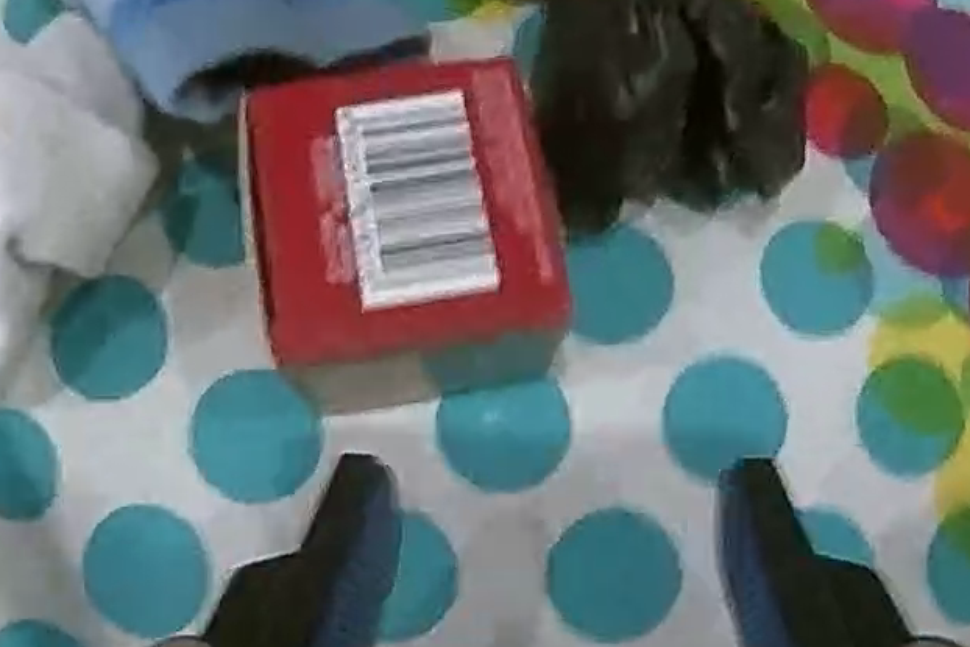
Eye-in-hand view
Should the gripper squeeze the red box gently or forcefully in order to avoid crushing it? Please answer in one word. Gently.
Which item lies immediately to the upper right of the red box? A crumpled, shiny black item lies to the upper right of the red box.
Check whether the red box at (407, 225) measures more than 10 centimetres from side to side. Answer yes or no. no
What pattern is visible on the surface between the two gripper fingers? The surface has a pattern of teal polka dots on a white background.
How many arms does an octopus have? An octopus has eight arms.
